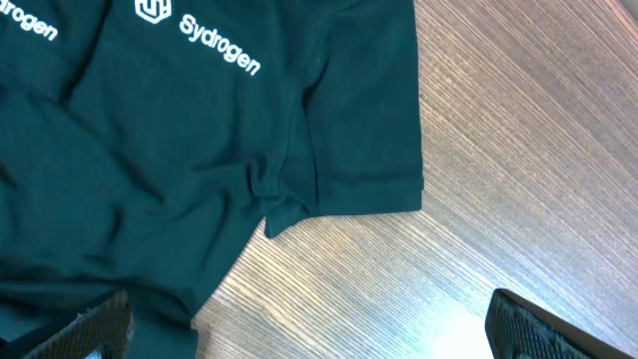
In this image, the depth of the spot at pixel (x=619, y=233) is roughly 33 centimeters.
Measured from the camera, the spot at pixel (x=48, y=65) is 22 centimeters away.
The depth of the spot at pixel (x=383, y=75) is 26 centimeters.
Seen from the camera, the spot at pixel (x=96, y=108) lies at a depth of 23 centimeters.
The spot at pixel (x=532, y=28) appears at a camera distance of 30 centimeters.
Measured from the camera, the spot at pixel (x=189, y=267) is 25 centimeters away.
